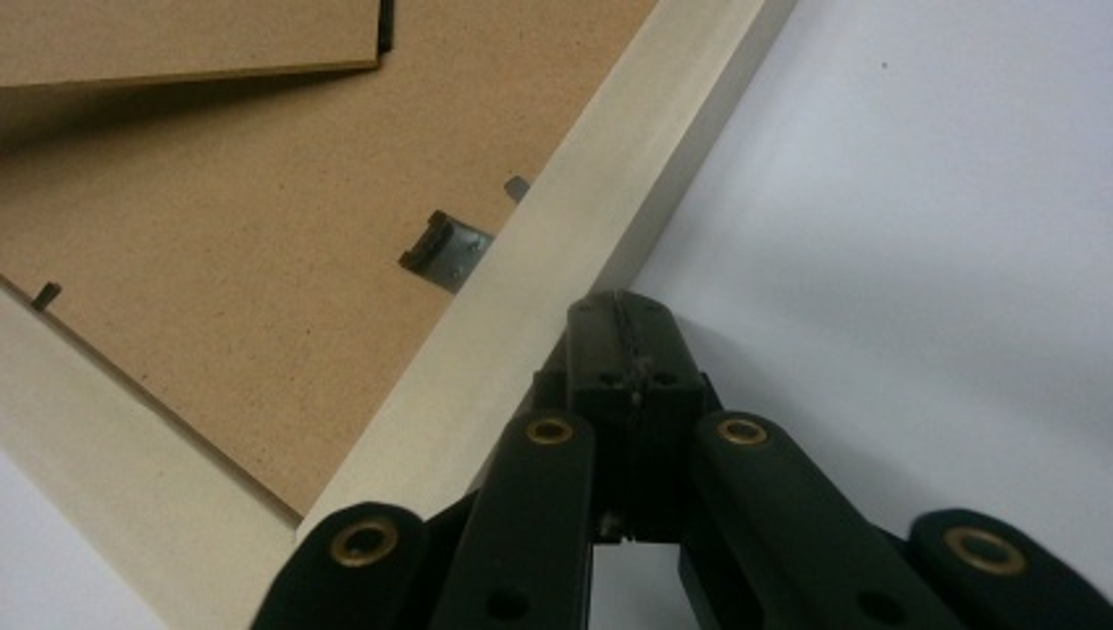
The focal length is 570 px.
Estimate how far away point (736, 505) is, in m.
0.059
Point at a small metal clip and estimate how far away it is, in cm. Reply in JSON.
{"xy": [444, 248], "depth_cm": 13.5}
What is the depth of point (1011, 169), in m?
0.112
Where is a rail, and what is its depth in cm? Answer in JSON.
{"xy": [578, 248], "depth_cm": 10.8}
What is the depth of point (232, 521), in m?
0.110
